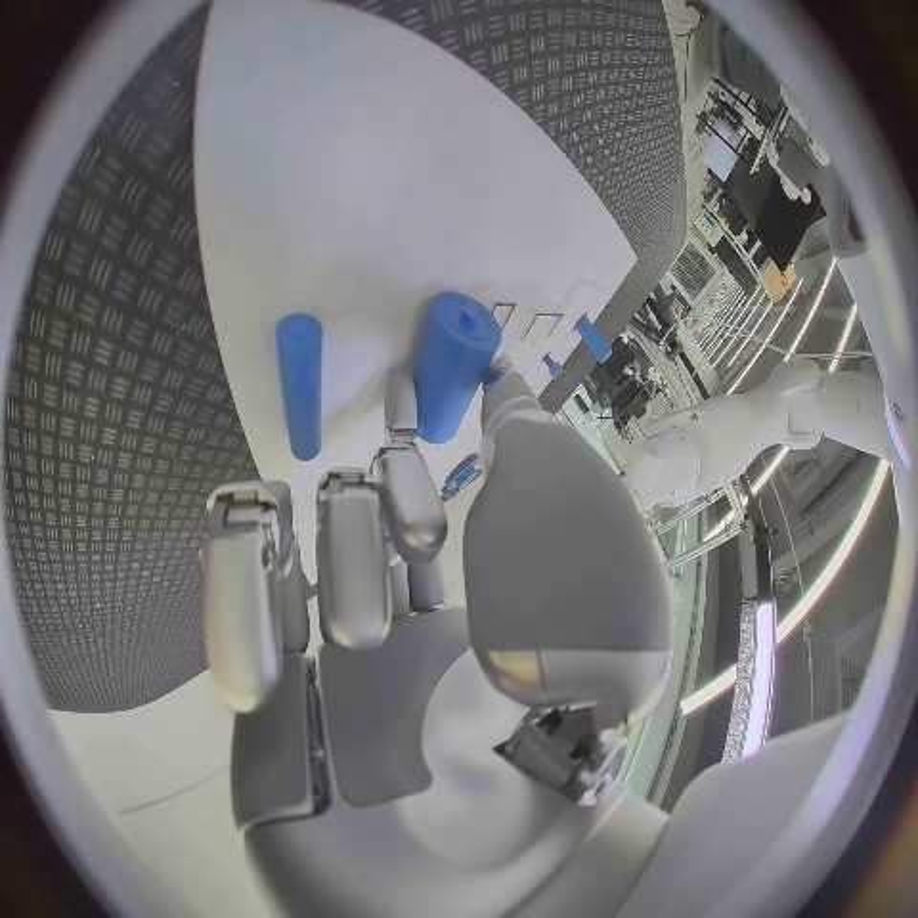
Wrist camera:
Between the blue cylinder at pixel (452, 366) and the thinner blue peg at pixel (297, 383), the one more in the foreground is the thinner blue peg.
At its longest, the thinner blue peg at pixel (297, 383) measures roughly 4.7 centimeters.
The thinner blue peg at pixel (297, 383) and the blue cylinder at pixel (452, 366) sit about 6.1 centimeters from each other.
